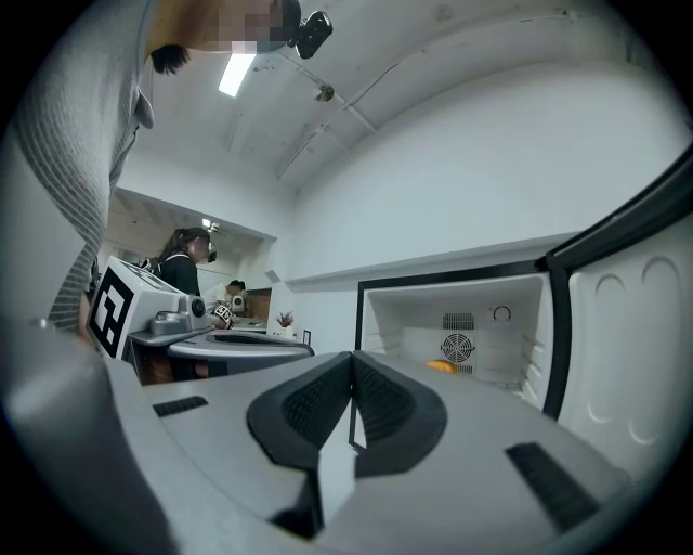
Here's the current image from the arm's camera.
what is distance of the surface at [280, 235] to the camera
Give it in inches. About 96.9 inches from the camera.
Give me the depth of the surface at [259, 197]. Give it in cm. Somewhere near 223.3 centimeters.
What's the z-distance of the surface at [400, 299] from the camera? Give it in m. About 0.437 meters.
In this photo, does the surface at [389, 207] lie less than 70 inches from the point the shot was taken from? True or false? True.
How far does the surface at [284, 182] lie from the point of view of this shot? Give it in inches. It's roughly 101.4 inches from the lens.
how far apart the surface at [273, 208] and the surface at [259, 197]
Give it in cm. Straight line: 28.0 centimeters.
